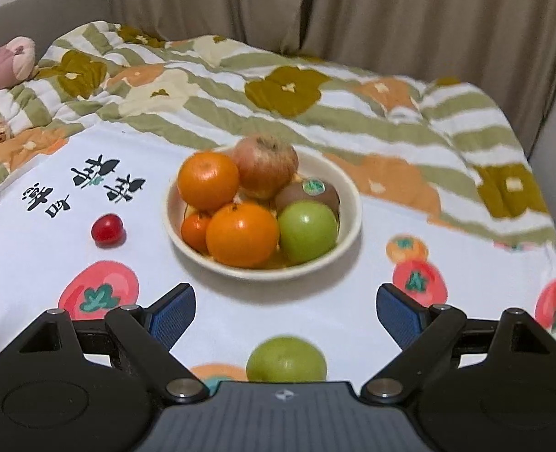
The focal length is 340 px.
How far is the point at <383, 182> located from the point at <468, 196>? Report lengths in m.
The distance is about 0.199 metres.

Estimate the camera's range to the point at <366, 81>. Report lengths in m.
The point at <366, 81> sits about 1.093 metres away.

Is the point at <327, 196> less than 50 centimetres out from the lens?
Yes

